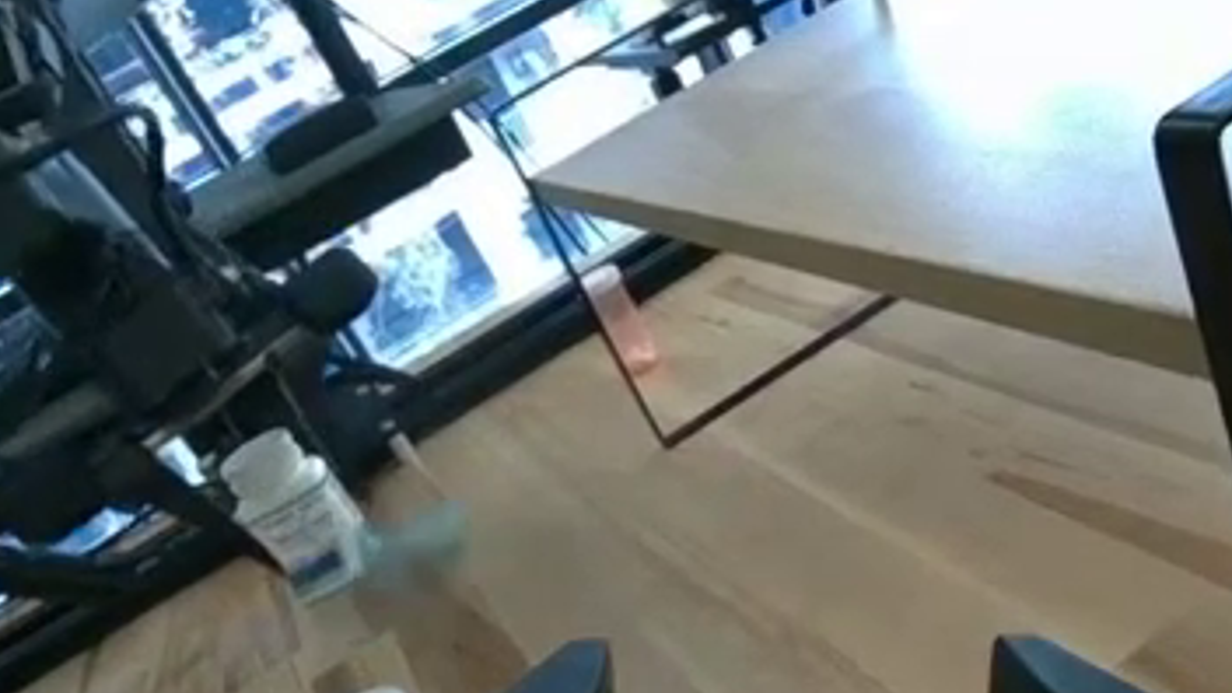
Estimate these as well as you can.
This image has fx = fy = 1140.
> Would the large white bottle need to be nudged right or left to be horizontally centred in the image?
Right
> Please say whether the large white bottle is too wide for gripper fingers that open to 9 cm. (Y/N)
N
